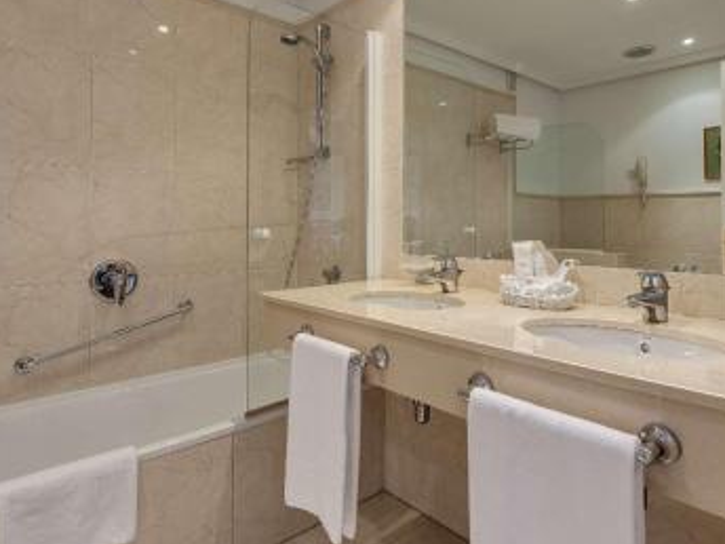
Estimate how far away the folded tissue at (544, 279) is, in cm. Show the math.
Endpoints: (499, 289), (580, 289)
Actual size ≈ 24.2 cm
Size in the image = 580 - 499 = 81 px
Focal length ≈ 470 px
Distance = focal length · actual size / size in the image = 470 · 24.2 / 81 = 140.4 cm
